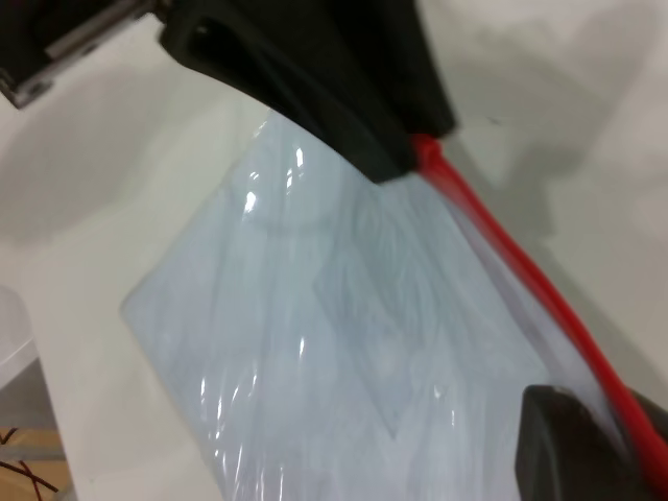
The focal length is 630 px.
the point at (115, 408) depth	0.383 m.
d(the point at (115, 408), the point at (566, 471))	0.341 m.
Distance (the point at (631, 71), the point at (472, 115))	0.071 m.
the point at (472, 115)/the point at (566, 471) farther from lens	The point at (472, 115).
the point at (631, 71) camera depth	0.284 m.
